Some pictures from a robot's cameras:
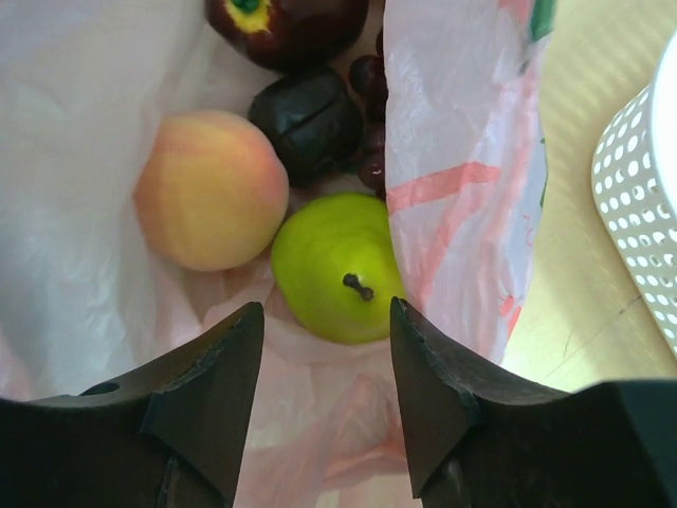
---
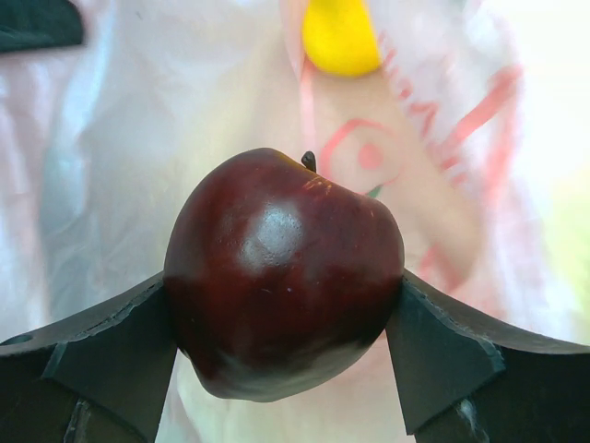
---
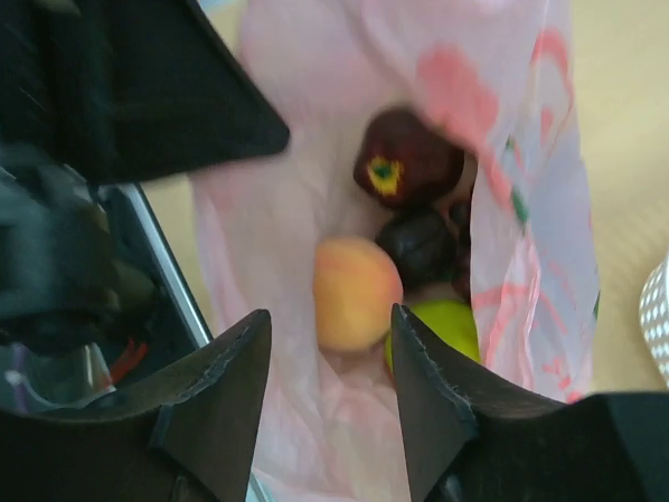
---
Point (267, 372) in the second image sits 4.1 in from the camera.
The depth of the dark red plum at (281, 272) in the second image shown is 3.8 in.
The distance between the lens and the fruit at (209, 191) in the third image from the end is 7.0 in.
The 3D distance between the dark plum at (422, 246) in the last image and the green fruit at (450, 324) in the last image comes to 2.3 in.
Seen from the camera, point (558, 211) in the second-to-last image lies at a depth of 8.4 in.
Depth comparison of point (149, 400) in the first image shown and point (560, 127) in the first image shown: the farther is point (560, 127) in the first image shown.
